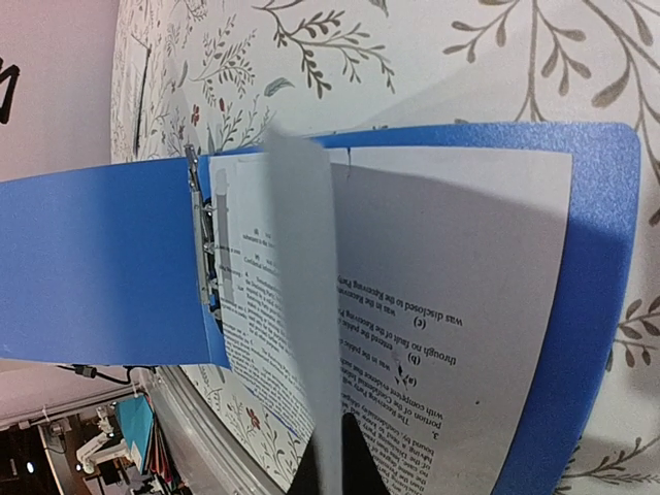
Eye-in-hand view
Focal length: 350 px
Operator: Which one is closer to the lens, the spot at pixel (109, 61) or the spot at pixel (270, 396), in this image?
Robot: the spot at pixel (270, 396)
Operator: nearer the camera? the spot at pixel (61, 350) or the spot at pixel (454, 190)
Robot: the spot at pixel (454, 190)
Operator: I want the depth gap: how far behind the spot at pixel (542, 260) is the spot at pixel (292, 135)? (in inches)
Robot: 3 inches
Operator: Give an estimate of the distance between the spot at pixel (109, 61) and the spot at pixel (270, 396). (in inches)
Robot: 32 inches
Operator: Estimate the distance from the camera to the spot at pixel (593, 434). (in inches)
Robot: 3 inches
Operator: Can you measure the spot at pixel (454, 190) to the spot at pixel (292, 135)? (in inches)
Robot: 3 inches
